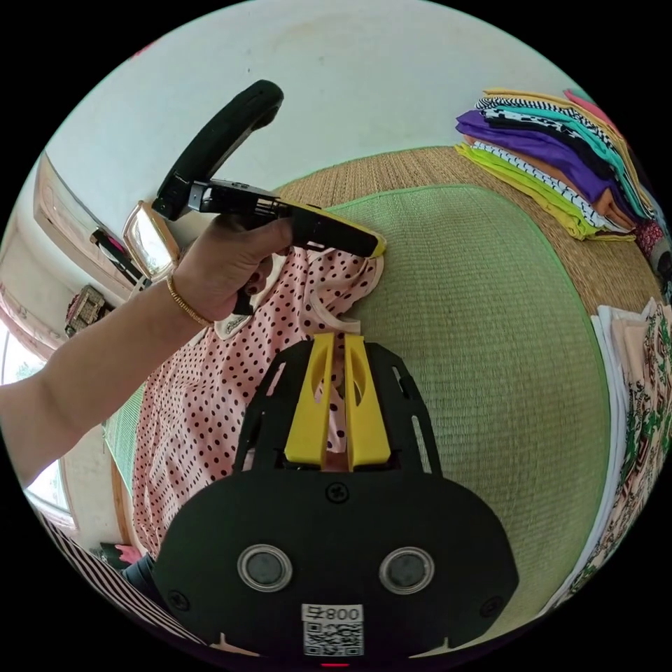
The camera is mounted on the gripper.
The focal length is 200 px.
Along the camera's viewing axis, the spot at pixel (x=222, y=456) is 199 millimeters out.
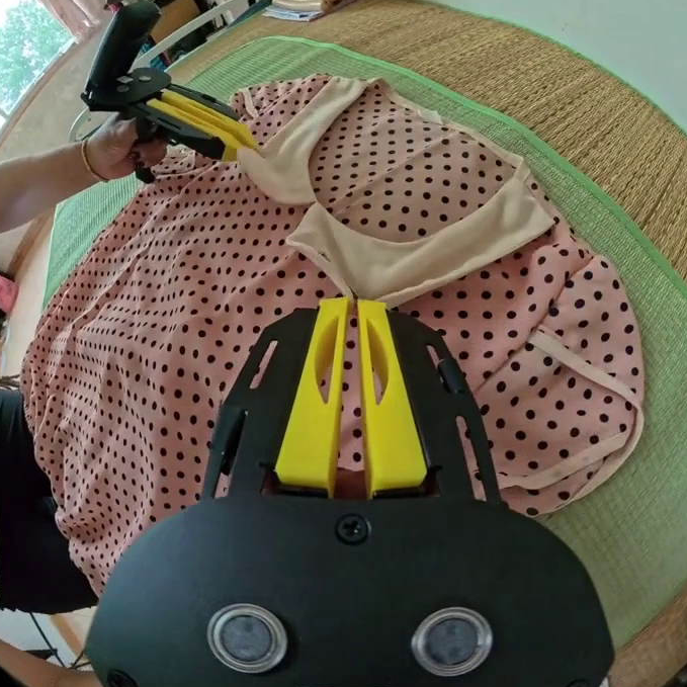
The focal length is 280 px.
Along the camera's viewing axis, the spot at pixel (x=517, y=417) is 169 millimeters out.
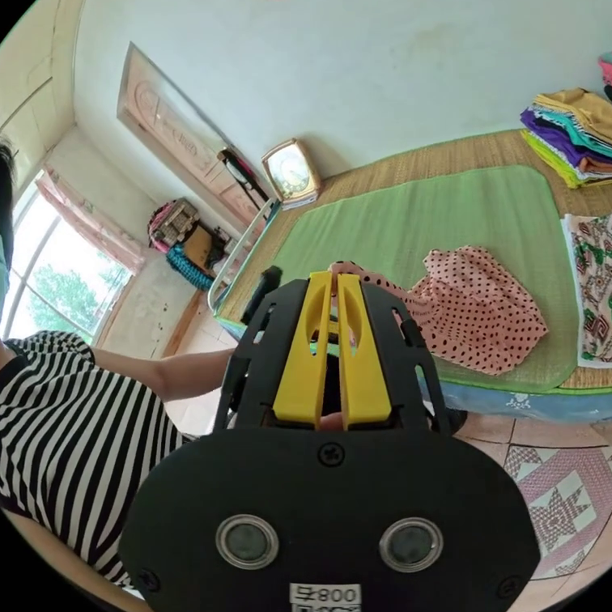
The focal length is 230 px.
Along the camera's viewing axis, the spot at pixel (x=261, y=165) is 1266 millimeters out.
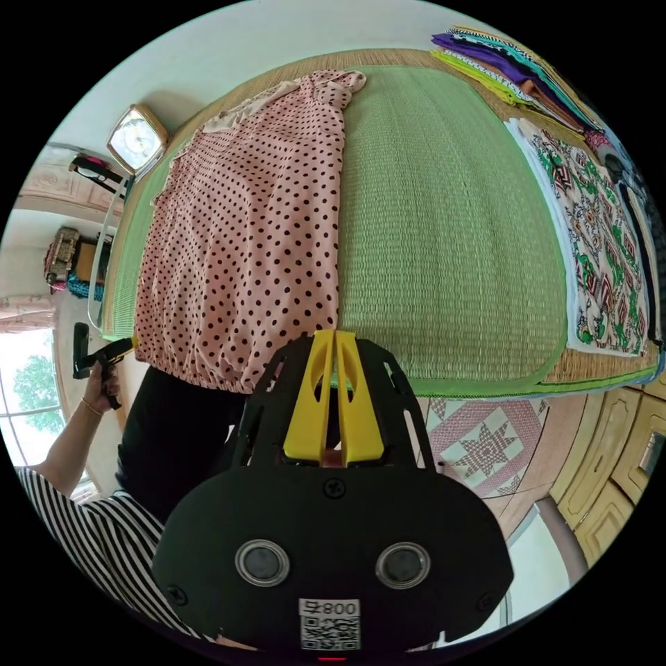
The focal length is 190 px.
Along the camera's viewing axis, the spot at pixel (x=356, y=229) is 173 millimeters out.
